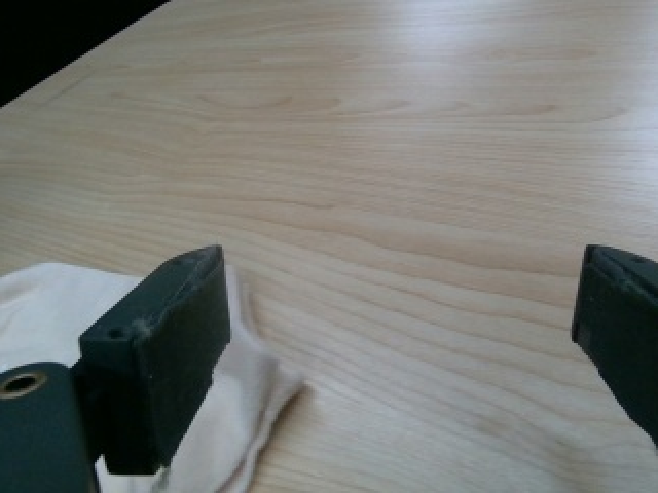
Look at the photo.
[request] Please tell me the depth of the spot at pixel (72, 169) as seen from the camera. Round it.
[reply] 35 cm
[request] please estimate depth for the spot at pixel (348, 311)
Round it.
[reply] 18 cm
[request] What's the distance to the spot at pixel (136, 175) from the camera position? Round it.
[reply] 31 cm
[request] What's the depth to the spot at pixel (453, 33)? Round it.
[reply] 32 cm
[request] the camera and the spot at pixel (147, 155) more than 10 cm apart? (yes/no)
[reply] yes
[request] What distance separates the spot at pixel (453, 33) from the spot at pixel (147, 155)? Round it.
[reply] 24 cm
